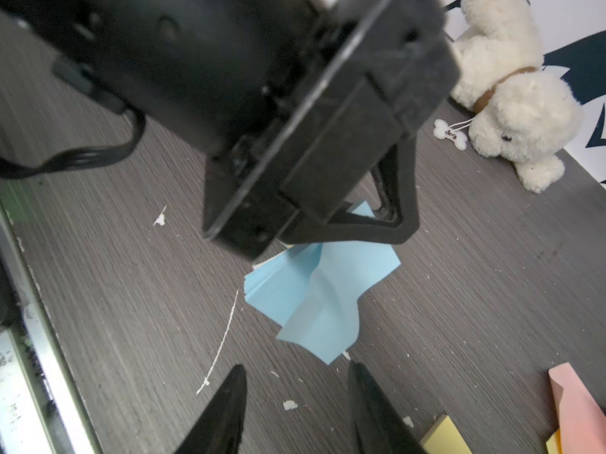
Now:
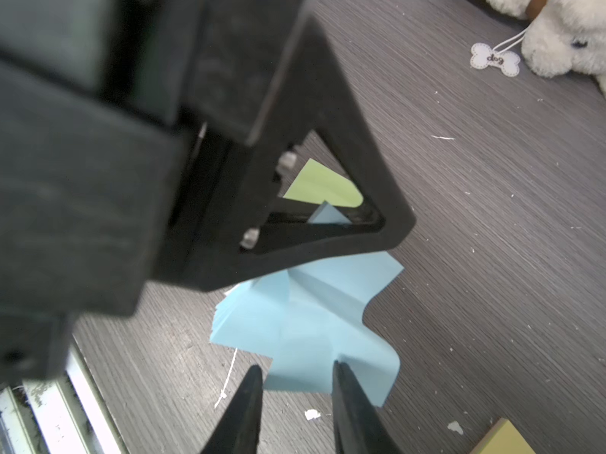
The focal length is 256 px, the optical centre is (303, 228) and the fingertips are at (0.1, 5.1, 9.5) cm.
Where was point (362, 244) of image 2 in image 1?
[383, 235]
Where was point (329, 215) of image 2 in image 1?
[363, 210]
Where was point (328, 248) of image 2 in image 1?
[362, 232]
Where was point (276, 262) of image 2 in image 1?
[333, 237]
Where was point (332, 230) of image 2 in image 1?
[366, 220]
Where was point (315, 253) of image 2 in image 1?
[354, 234]
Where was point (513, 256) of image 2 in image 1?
[456, 286]
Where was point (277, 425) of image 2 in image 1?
[257, 414]
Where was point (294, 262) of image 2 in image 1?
[341, 237]
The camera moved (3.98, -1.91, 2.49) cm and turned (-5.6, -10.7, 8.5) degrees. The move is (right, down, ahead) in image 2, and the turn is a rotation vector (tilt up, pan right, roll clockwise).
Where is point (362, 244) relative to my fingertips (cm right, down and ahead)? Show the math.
Same point in image 1: (383, 235)
Lens distortion: small
Without the rotation = (383, 235) rotated by (5.6, 10.7, -8.5) degrees = (438, 193)
Shift in x = 438 - 362 = 76 px
Pixels from centre = 438 - 303 = 135 px
Depth = (focal length * move right - pixels from centre * move ahead) / shift = (256 * 3.98 - 135 * 2.49) / 76 = (1018.88 - 336.15) / 76 = 682.73 / 76 = 9.0 cm
Right of the camera = (x - centre x) * depth / focal length = (362 - 303) * 9.0 / 256 = 2.1 cm
Down from the camera = (y - centre y) * depth / focal length = (244 - 228) * 9.0 / 256 = 0.6 cm
From the fingertips = (right, down, depth) - fingertips = (2.1, 0.6, 9.0) - (0.1, 5.1, 9.5) = (2.0, -4.5, -0.5) cm
Between the fingers? no
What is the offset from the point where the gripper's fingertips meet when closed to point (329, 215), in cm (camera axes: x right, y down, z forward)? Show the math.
Same point in image 1: (363, 210)
Lens distortion: small
Without the rotation = (363, 210) rotated by (5.6, 10.7, -8.5) degrees = (412, 169)
Shift in x = 412 - 329 = 83 px
Pixels from centre = 412 - 303 = 109 px
Depth = (focal length * move right - pixels from centre * move ahead) / shift = (256 * 3.98 - 109 * 2.49) / 83 = (1018.88 - 271.41) / 83 = 747.47 / 83 = 9.0 cm
Right of the camera = (x - centre x) * depth / focal length = (329 - 303) * 9.0 / 256 = 0.9 cm
Down from the camera = (y - centre y) * depth / focal length = (215 - 228) * 9.0 / 256 = -0.5 cm
From the fingertips = (right, down, depth) - fingertips = (0.9, -0.5, 9.0) - (0.1, 5.1, 9.5) = (0.8, -5.6, -0.5) cm
Between the fingers? no
